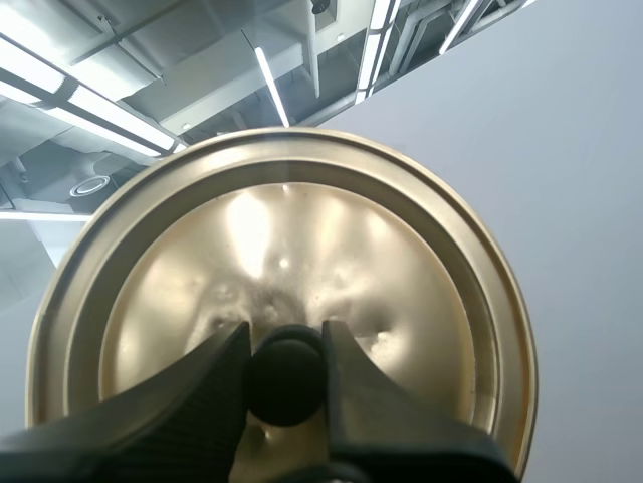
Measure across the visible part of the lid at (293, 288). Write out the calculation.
True size ≈ 16.4 cm
Edge pixels: (62, 265), (525, 312)
Apparent size = √((525 − 62)² + (312 − 265)²) = 465 px
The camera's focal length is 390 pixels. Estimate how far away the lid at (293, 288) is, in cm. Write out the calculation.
Depth = focal length × true size / apparent size = 390 × 16.4 / 465 = 13.8 cm
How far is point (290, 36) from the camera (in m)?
3.158
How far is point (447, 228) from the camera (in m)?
0.144
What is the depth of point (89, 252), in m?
0.136
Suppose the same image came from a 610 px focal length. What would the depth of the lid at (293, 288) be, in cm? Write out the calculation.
Depth = focal length × true size / apparent size = 610 × 16.4 / 465 = 21.5 cm
